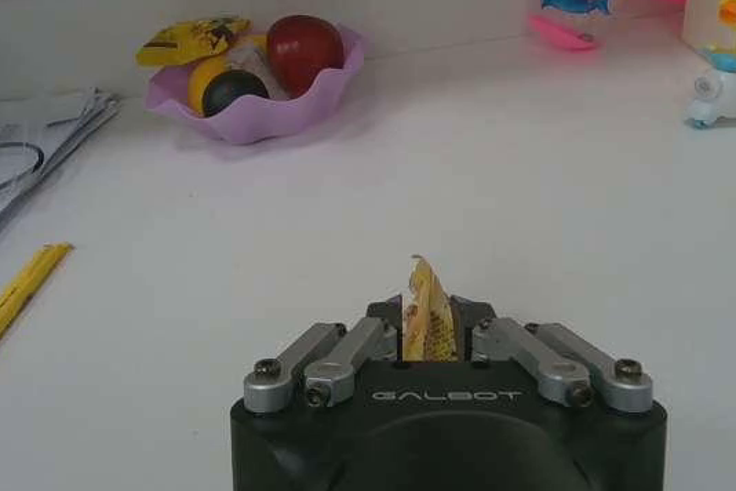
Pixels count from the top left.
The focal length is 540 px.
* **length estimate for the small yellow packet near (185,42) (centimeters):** 9.5
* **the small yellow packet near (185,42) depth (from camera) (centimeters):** 53.0
